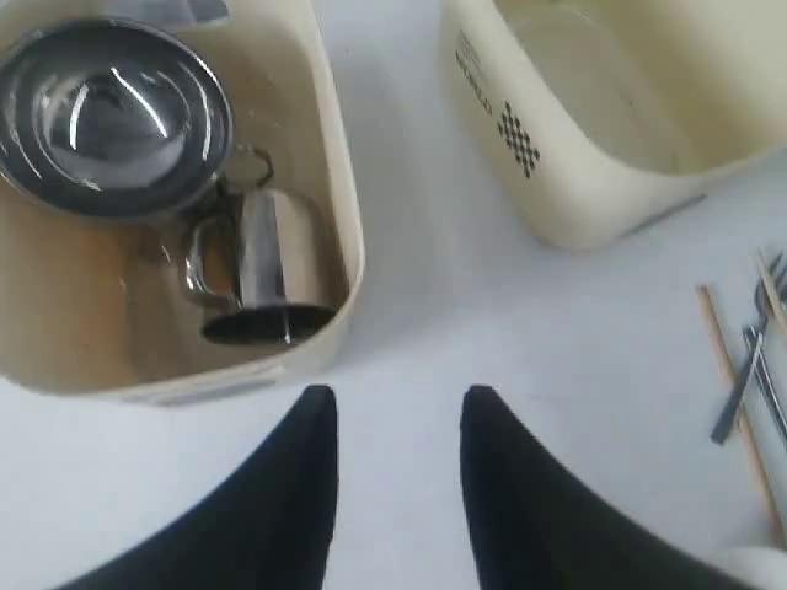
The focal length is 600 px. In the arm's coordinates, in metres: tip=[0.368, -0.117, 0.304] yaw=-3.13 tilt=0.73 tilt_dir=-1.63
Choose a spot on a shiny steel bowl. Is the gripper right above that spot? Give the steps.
Shiny steel bowl: at (116, 132)
Where the gripper would land: (364, 481)
Gap right in the picture ≈ -0.136 m
Gap up in the picture ≈ 0.168 m
Picture right, in the arm's axes = (cos(yaw), sin(yaw)) = (cos(-3.13), sin(-3.13)) = (-1.000, -0.012)
Picture up, in the arm's axes = (-sin(yaw), cos(yaw)) = (0.012, -1.000)
Move = gap right · picture right + gap up · picture up = -0.136 · (-1.000, -0.012) + 0.168 · (0.012, -1.000) = (0.138, -0.166) m
Target = tip + move = (0.368, -0.117) + (0.138, -0.166) = (0.506, -0.283) m
Distance to move = √(0.138² + (-0.166)²) = 0.216 m
Lined up (within 0.02 m)? 0.216 ≥ 0.02, so no
